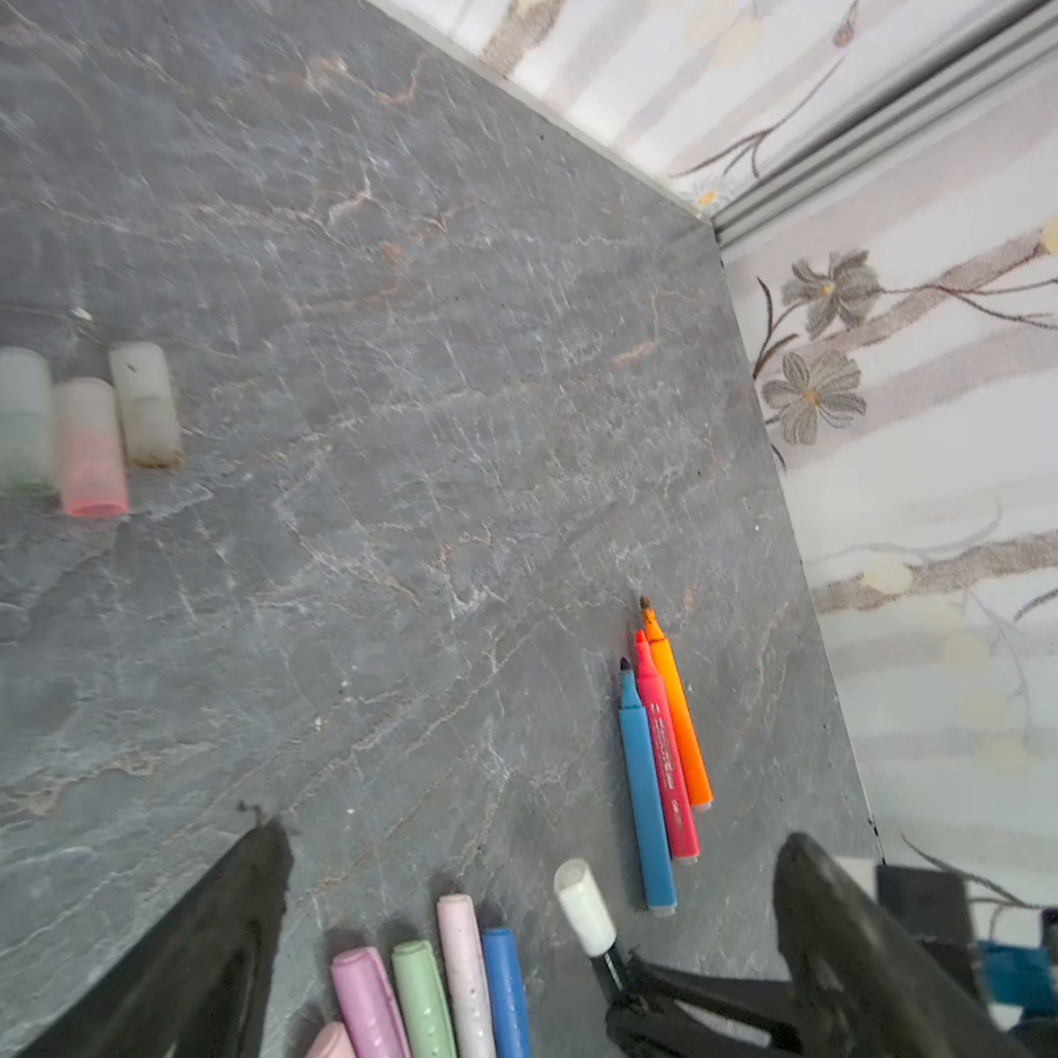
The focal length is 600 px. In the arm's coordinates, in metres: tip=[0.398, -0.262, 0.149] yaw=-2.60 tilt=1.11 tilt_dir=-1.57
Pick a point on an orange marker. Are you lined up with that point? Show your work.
Orange marker: at (701, 794)
Where the gripper would land if lowered vertically: (196, 831)
Error right in the image ≈ 0.274 m
Error up in the image ≈ 0.008 m
Image right, in the arm's axes = (cos(yaw), sin(yaw)) = (cos(-2.60), sin(-2.60)) = (-0.857, -0.516)
Image up, in the arm's axes = (-sin(yaw), cos(yaw)) = (0.516, -0.857)
Move = error right × image right + error up × image up = 0.274 × (-0.857, -0.516) + 0.008 × (0.516, -0.857) = (-0.231, -0.148) m
New position = tip + move = (0.398, -0.262) + (-0.231, -0.148) = (0.167, -0.410) m
Distance to move = √((-0.231)² + (-0.148)²) = 0.274 m
Lined up (within 0.02 m)? 0.274 ≥ 0.02, so no
